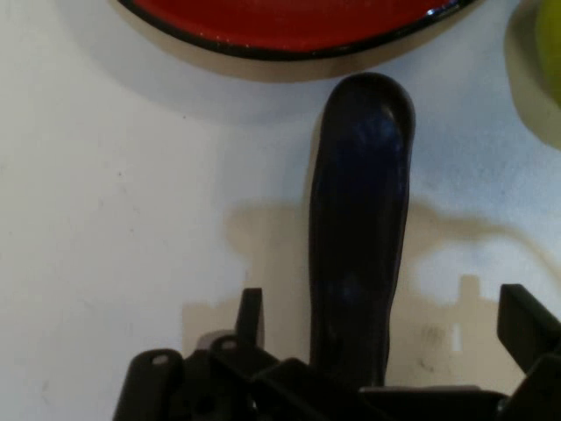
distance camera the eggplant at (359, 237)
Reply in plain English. The distance from the camera to the eggplant at (359, 237) is 214 mm.
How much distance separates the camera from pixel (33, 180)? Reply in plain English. The z-distance from the camera to pixel (33, 180) is 275 mm.
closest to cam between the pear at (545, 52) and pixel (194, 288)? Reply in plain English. When the pear at (545, 52) and pixel (194, 288) are compared by distance to the camera, the closer is the pear at (545, 52).
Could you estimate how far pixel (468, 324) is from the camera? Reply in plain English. The range from the camera to pixel (468, 324) is 226 mm.
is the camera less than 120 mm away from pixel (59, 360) Nope
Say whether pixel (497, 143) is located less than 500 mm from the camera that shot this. Yep
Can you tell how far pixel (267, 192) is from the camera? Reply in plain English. From the lens, pixel (267, 192) is about 248 mm away.
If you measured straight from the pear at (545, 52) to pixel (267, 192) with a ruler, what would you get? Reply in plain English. Taking depth into account, the pear at (545, 52) and pixel (267, 192) are 126 mm apart.
